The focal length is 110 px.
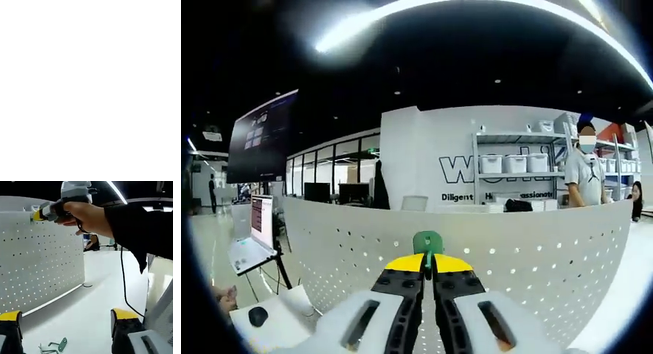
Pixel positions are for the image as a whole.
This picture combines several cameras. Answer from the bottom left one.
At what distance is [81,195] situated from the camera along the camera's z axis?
202mm

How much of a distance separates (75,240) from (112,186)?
291.7 cm

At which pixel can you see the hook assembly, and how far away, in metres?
[63,344], 0.211 metres

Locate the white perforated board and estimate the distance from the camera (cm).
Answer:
(5, 262), 25.2 cm

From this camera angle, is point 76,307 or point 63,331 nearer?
point 63,331

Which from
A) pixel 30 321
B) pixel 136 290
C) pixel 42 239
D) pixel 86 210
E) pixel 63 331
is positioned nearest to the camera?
pixel 86 210

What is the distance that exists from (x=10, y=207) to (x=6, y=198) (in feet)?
1.041

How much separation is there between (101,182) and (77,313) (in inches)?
146.57

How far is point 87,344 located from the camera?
0.226 metres

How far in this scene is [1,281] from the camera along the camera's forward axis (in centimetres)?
24.4

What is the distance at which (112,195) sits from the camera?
3641 millimetres

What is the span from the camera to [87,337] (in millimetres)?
252

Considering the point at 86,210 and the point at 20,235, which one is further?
the point at 20,235

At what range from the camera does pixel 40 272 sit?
36.6 cm

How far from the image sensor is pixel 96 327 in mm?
288

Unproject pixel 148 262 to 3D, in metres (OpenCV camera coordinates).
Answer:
(0.658, -0.036, 0.974)

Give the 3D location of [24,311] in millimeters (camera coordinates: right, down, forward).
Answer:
(-223, 172, 319)

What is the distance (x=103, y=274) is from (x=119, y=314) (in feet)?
2.189

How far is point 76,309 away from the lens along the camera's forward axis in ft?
1.264
